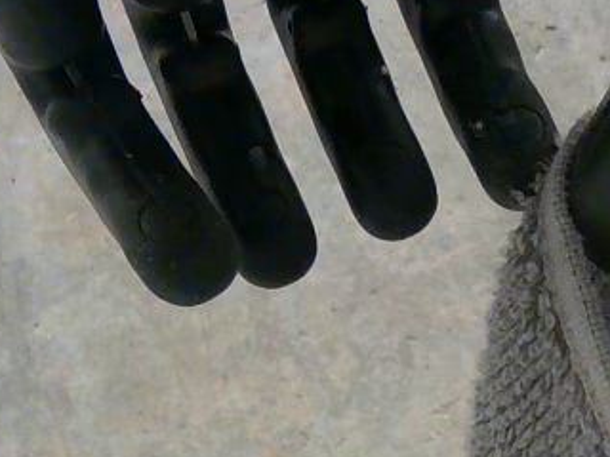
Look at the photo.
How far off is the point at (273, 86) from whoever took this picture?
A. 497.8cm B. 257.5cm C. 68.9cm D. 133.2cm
C.
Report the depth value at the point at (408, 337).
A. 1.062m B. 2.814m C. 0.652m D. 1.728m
C.
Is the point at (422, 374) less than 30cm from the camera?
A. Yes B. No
B.
